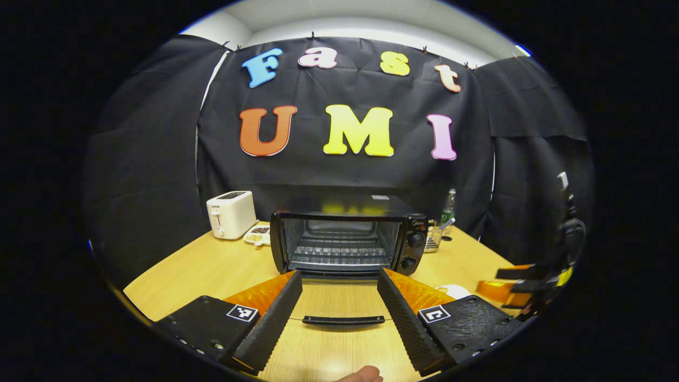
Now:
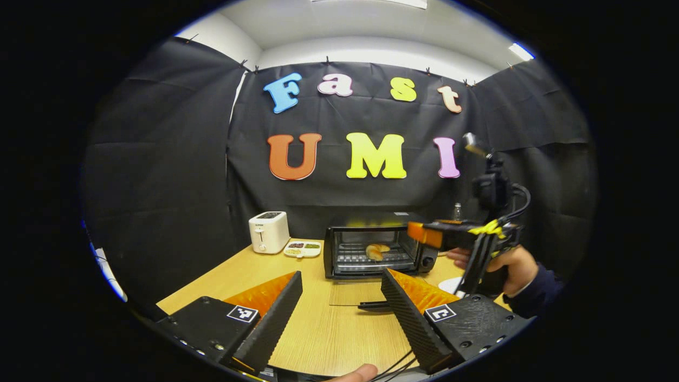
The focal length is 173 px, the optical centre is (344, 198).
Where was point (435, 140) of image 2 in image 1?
[429, 117]
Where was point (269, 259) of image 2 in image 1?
[228, 246]
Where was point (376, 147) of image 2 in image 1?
[360, 120]
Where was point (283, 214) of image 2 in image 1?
[248, 194]
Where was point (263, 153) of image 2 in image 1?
[234, 128]
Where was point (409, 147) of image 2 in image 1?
[398, 123]
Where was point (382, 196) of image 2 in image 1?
[364, 176]
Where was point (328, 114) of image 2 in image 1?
[307, 86]
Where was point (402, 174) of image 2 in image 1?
[389, 151]
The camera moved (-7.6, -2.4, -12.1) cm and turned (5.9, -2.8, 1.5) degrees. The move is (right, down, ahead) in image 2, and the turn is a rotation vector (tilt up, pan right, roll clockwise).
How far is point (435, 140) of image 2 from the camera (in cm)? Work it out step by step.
Same point in image 1: (429, 117)
Lens distortion: too large to triangulate
Estimated depth: about 86.7 cm
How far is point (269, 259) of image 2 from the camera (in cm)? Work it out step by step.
Same point in image 1: (228, 246)
Lens distortion: too large to triangulate
Estimated depth: about 56.0 cm
